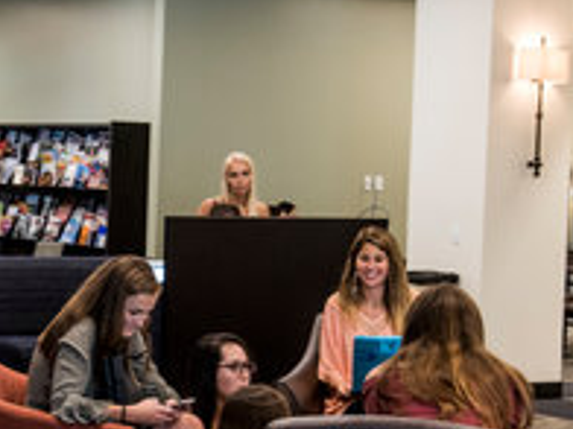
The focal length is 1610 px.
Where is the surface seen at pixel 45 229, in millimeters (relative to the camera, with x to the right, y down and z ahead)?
(-2391, 143, 15838)

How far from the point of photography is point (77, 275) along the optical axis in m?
9.05

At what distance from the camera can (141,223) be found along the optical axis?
1420cm

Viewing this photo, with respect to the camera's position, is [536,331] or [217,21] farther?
[217,21]

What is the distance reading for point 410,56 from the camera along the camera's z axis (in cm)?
1533

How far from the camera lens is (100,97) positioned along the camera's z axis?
15030 mm

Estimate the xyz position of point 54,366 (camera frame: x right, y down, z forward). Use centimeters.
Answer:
(-81, 53, 554)

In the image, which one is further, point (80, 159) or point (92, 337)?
point (80, 159)

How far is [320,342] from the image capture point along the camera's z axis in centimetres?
701

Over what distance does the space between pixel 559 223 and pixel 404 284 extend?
195 inches

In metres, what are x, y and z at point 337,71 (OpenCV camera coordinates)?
(0.46, -1.31, 14.85)

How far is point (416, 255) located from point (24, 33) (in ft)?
20.6

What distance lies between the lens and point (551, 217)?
463 inches

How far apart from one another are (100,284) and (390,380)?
1134 millimetres

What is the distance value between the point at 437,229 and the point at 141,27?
409cm

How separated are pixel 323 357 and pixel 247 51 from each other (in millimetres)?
7683

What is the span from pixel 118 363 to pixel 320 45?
935 centimetres

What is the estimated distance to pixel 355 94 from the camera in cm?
1498

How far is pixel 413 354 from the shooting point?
517 centimetres

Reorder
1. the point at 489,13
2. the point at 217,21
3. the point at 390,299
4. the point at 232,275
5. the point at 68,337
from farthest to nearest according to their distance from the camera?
the point at 217,21
the point at 489,13
the point at 232,275
the point at 390,299
the point at 68,337

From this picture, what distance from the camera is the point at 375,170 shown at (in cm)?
1520

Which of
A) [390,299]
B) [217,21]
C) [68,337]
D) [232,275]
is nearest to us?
[68,337]

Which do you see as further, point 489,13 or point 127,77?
point 127,77
